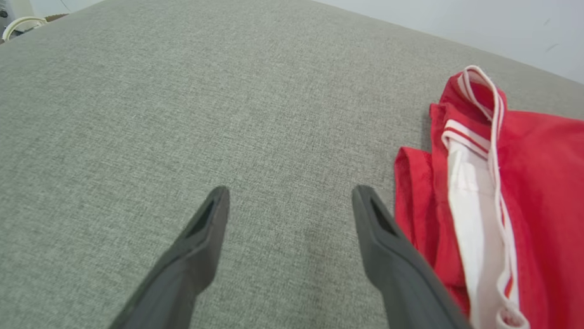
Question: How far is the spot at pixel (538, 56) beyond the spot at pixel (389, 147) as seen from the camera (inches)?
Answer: 13.4 inches

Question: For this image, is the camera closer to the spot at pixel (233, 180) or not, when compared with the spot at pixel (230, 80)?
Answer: yes

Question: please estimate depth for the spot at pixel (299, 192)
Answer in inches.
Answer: 6.4 inches

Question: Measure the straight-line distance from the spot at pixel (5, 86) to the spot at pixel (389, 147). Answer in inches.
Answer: 9.8 inches

